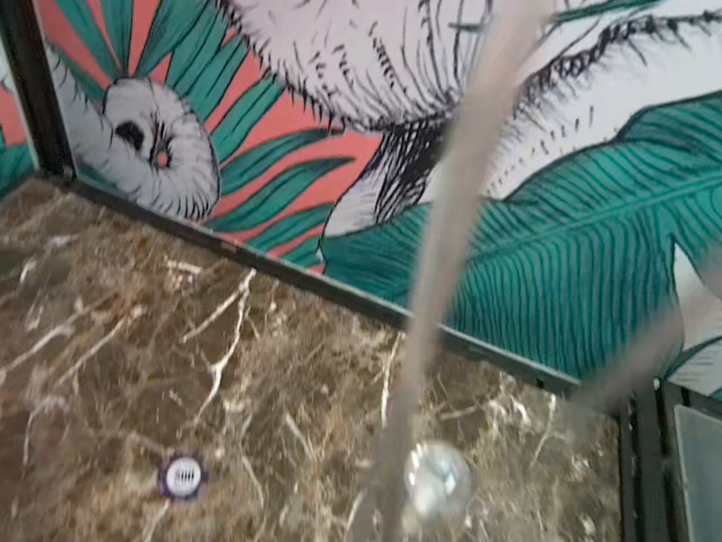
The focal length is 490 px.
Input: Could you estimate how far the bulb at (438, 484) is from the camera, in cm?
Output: 43 cm
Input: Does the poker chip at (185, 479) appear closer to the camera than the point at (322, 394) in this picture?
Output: yes
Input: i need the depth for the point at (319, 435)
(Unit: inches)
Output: 17 in
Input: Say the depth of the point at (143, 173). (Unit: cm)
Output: 63 cm
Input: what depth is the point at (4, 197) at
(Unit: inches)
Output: 22 in
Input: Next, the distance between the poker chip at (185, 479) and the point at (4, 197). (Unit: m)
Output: 0.39 m
